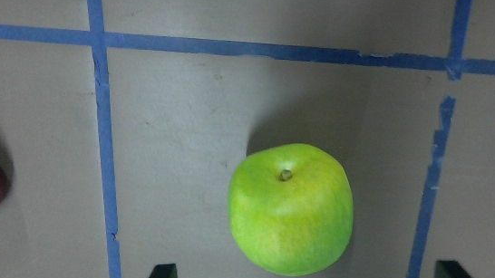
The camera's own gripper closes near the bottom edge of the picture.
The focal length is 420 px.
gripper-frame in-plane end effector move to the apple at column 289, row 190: Left 0.002 meters / up 0.007 meters
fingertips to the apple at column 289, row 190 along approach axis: 0.082 meters
